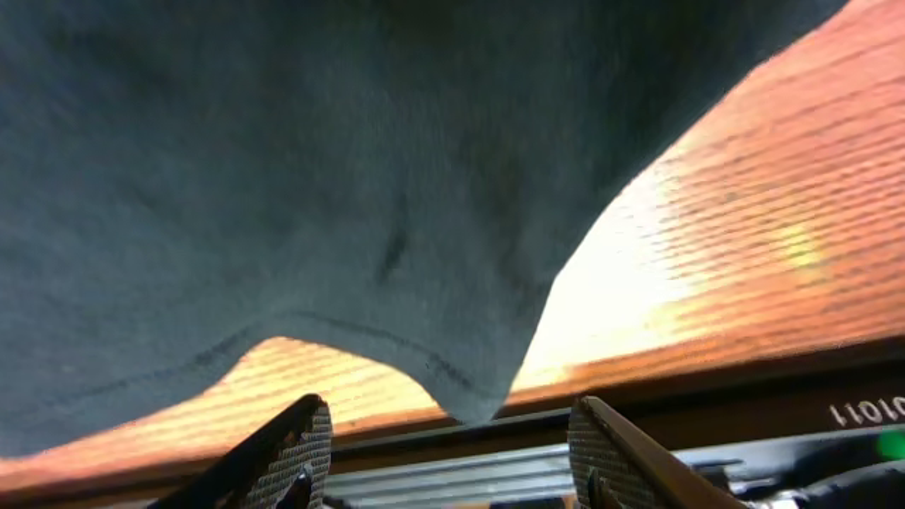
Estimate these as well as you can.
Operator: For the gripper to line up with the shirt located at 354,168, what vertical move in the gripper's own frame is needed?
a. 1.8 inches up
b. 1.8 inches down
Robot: a. 1.8 inches up
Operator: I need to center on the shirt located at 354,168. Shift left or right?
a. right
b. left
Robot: b. left
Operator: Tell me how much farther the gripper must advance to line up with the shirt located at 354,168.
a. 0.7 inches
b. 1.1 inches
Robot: b. 1.1 inches
